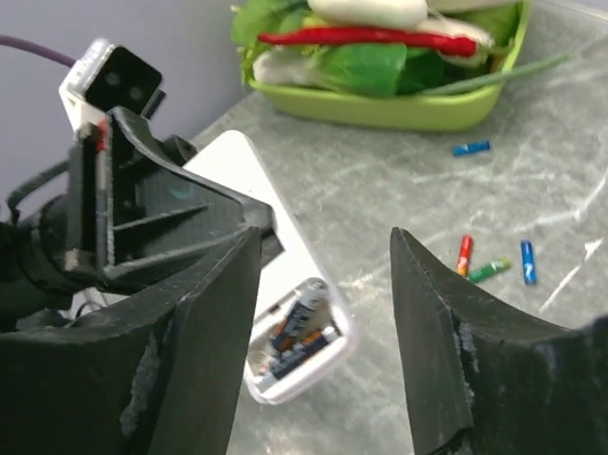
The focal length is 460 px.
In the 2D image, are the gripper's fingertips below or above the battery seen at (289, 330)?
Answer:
above
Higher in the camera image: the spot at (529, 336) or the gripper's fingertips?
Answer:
the gripper's fingertips
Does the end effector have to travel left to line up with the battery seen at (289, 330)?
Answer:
yes
